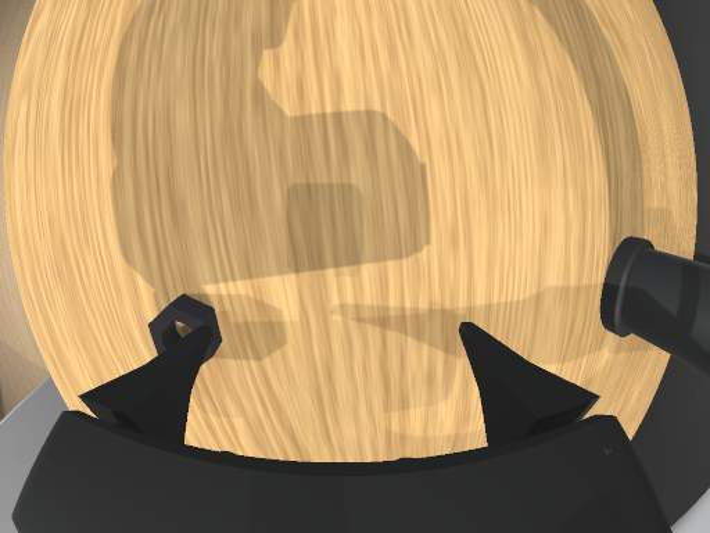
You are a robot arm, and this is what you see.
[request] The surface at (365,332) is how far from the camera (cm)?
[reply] It's 14.3 centimetres away.
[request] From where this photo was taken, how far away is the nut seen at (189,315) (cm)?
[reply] Roughly 11.1 centimetres from the viewpoint.
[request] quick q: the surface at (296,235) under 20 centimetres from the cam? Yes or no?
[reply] yes
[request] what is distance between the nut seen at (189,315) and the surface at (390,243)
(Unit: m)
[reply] It's about 0.100 metres.
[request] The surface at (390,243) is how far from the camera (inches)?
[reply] That's 5.3 inches.
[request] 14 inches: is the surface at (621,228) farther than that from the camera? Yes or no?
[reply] no
